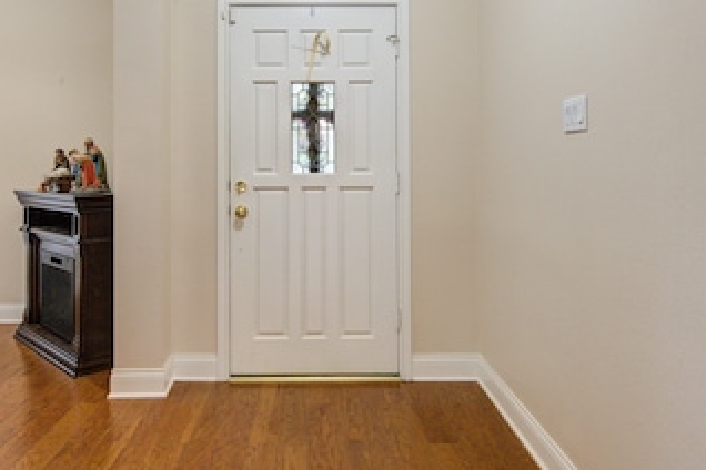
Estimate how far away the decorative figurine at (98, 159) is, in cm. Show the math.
Edges: (87, 137), (109, 188)
True span ~ 37.4 cm
Span in the image = sqrt((109 - 87)**2 + (188 - 137)**2) = 56 px
Focal length ~ 560 px
Distance = focal length * true span / span in the image = 560 * 37.4 / 56 = 374.0 cm
